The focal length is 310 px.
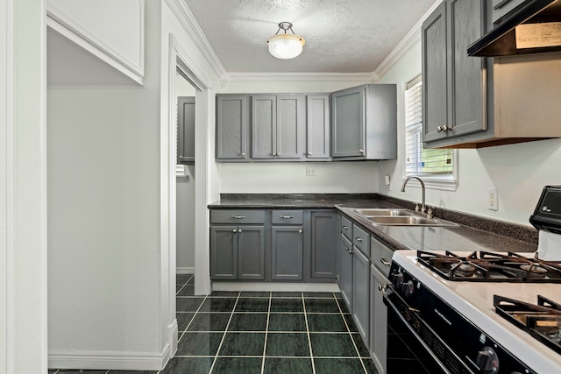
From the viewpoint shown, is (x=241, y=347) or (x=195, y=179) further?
(x=195, y=179)

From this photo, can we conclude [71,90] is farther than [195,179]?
No

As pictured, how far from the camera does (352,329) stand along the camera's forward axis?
2523 mm

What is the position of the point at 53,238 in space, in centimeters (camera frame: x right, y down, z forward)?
(-145, 33, 201)

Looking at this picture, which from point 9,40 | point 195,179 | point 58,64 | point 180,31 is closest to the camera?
point 9,40

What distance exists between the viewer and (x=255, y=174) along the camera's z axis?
3.95m

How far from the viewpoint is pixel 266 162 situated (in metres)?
3.83

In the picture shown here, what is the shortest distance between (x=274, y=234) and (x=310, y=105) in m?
1.54

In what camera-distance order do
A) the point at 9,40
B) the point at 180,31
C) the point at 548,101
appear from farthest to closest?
the point at 180,31
the point at 548,101
the point at 9,40

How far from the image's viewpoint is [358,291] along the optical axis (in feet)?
7.47

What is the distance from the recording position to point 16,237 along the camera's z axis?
0.87m

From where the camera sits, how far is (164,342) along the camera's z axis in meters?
2.06

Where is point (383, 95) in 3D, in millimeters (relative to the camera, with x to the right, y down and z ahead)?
(1088, -972, 3311)

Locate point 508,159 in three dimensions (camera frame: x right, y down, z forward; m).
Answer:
(1.19, -0.14, 1.64)

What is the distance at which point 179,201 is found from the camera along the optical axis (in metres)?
3.91

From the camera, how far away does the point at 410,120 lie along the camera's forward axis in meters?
3.02

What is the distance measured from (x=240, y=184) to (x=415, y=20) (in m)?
2.50

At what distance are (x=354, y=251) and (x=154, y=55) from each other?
76.8 inches

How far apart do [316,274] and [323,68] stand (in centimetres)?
232

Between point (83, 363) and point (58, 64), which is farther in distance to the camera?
point (83, 363)

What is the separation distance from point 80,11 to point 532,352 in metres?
1.83

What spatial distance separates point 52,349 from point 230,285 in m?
1.67

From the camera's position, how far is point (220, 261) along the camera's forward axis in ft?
10.9
